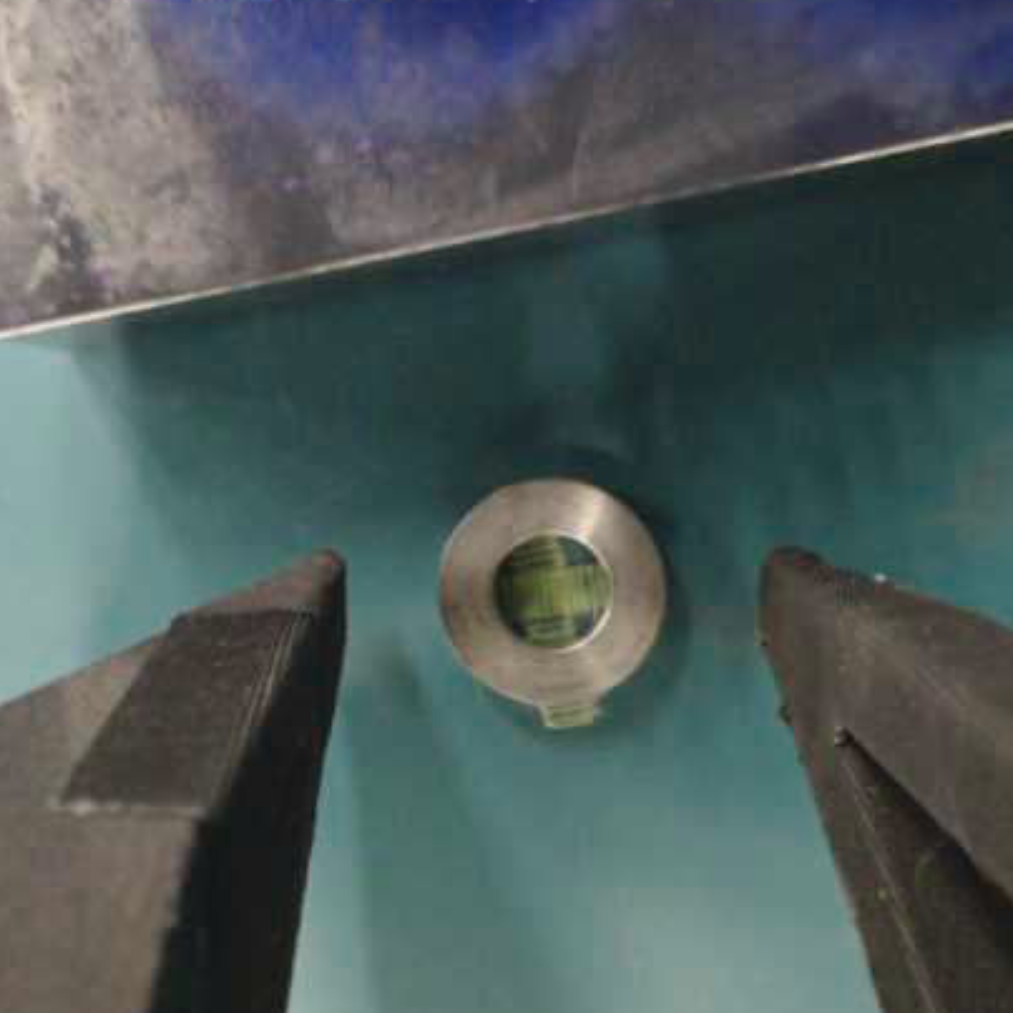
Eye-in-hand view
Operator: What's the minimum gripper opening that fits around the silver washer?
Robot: 2.4 cm
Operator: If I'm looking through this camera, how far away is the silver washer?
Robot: 17.6 cm
